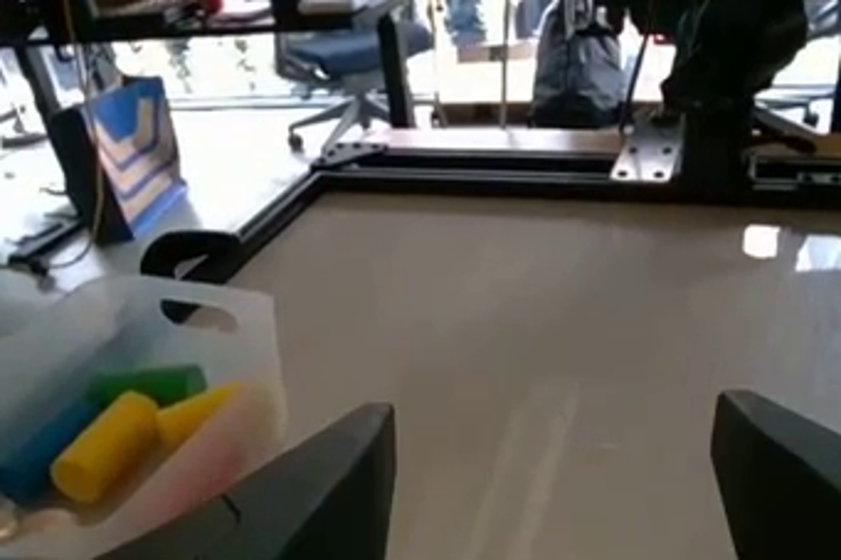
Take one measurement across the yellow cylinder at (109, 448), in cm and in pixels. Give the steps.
Real size: about 6.2 cm
Opposite edges: (64, 494), (153, 405)
Size in pixels = sqrt((153 - 64)^2 + (494 - 405)^2) = 126 px
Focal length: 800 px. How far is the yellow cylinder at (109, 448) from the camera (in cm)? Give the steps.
Distance from the camera = focal length * real size / size in pixels = 800 * 6.2 / 126 = 39.4 cm
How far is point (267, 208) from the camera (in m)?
0.71
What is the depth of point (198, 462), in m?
0.39
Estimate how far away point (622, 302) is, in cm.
54.6
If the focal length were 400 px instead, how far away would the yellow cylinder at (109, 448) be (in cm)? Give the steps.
Distance from the camera = focal length * real size / size in pixels = 400 * 6.2 / 126 = 19.7 cm
